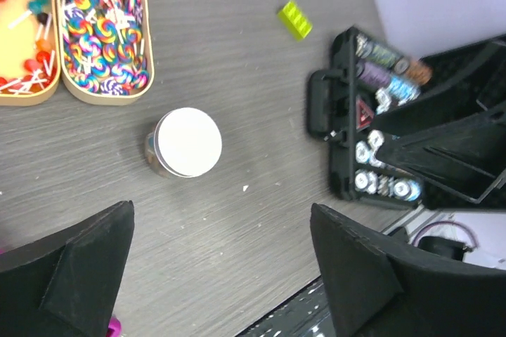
Calculate the distance from the lid located at (189, 142) to the trays located at (20, 101). Round it. Answer: Somewhere around 0.18 m.
Quick one: is the lid under 0.1 m wide? Return a boolean. Answer: True
